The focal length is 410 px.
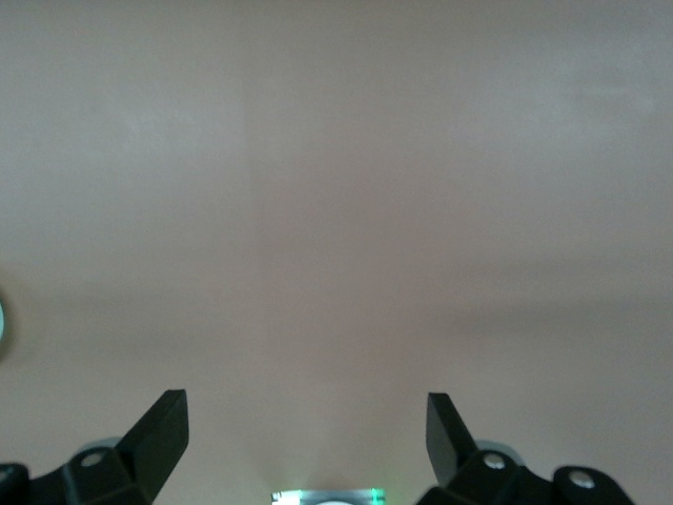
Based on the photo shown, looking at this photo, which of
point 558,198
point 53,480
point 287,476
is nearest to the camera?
point 53,480

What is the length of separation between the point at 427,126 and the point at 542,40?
191 millimetres

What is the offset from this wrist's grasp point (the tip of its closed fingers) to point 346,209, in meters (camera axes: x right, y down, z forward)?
(0.022, -0.125, 0.441)

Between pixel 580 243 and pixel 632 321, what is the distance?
15.4 centimetres

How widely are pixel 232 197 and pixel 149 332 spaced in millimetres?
262

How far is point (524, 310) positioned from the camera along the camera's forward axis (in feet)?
2.06

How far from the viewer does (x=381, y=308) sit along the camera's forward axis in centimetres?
63.4

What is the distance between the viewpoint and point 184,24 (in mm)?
564

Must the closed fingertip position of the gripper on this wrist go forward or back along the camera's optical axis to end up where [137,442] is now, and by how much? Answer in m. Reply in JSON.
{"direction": "back", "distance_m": 0.049}

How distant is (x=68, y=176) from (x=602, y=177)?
791 mm

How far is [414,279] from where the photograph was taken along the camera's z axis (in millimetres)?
623

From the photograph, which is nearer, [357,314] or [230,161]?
[230,161]

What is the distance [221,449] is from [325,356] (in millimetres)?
251

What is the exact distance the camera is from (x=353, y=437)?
678mm

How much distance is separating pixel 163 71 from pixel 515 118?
506 millimetres

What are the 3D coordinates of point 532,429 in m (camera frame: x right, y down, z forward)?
(0.319, 0.290, 0.665)

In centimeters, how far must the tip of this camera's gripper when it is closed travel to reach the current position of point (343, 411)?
54.4

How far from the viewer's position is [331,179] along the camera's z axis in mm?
597

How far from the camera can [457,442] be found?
11.5 cm

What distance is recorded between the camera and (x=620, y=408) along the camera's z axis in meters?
0.65

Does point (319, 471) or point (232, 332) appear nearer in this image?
point (232, 332)

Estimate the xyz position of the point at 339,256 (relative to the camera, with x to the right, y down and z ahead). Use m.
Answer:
(0.000, 0.003, 0.619)

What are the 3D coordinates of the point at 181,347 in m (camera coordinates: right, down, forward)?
(-0.255, 0.152, 0.657)

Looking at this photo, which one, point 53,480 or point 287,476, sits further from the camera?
point 287,476

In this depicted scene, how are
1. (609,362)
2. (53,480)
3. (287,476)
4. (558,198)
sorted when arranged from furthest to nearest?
(287,476), (609,362), (558,198), (53,480)

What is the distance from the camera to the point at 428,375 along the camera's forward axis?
0.65 m

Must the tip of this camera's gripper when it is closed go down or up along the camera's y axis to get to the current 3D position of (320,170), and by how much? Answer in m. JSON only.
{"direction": "up", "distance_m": 0.181}
